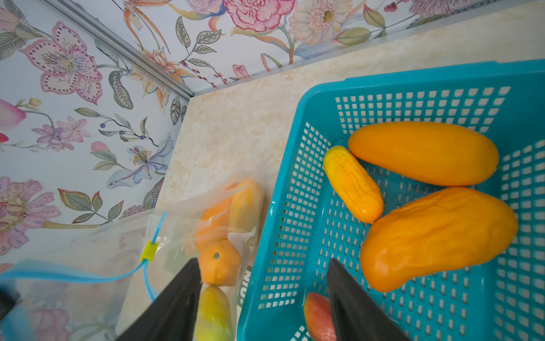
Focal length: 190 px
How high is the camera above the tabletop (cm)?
33.3

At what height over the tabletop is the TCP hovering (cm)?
24.1

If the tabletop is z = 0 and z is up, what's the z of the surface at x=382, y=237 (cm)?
5.5

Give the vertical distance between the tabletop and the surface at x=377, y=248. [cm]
5.4

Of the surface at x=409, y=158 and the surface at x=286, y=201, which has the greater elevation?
surface at x=286, y=201

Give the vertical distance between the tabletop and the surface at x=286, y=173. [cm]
10.5

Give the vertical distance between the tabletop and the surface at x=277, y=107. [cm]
0.0

